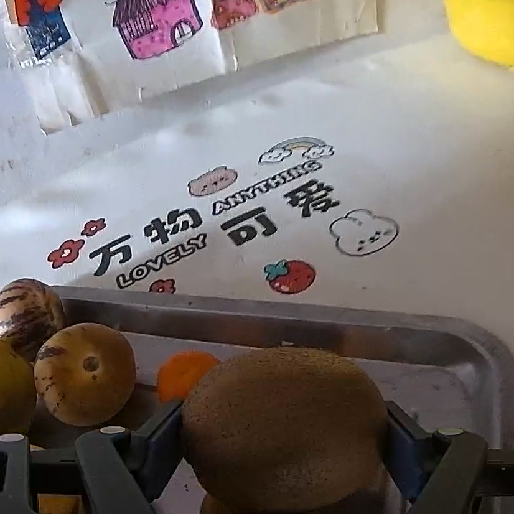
Q: Before I pick it up, is the brown kiwi at (282, 428) wider than 1 inch? Reply YES or NO.
A: YES
Q: How much distance separates the camera from the brown kiwi at (282, 428), in inches? Leave out the unit.
A: 4.3
